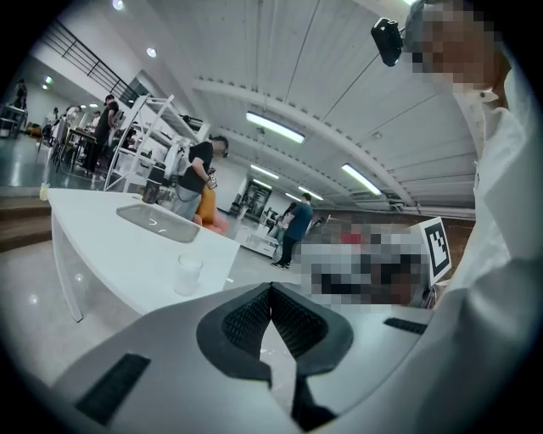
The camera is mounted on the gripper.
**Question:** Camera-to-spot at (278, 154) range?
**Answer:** 379 cm.

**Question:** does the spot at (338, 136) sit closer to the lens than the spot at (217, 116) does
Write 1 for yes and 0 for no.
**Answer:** 1

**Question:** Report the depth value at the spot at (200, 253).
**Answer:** 44 cm.

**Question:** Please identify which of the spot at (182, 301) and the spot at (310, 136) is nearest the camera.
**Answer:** The spot at (182, 301).

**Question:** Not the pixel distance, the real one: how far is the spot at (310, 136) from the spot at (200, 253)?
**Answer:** 304 cm.

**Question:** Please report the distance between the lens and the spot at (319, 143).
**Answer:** 258 cm.

